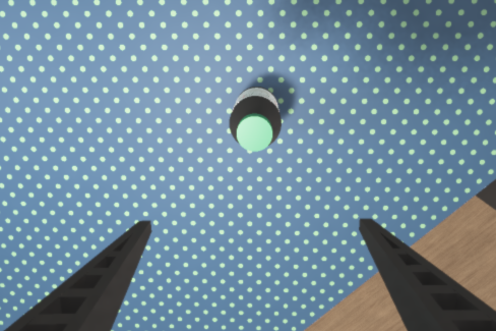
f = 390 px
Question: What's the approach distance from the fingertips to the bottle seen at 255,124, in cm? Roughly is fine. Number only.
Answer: 19

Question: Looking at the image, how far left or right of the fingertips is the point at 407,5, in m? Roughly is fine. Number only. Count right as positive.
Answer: 0.17

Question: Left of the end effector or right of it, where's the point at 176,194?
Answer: left

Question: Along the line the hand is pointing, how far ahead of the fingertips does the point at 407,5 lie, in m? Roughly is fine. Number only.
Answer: 0.32

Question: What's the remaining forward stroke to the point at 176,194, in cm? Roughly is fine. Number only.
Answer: 33

